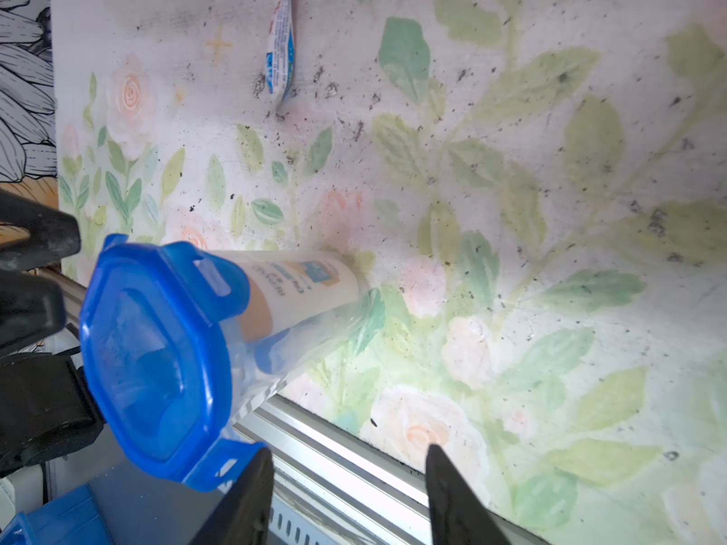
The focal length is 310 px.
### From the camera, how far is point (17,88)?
40.7 centimeters

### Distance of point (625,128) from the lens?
16.8 centimeters

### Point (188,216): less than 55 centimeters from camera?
yes

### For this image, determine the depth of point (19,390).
23.4 centimeters

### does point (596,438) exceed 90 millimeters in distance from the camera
yes

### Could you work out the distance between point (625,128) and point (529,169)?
4.4 centimeters

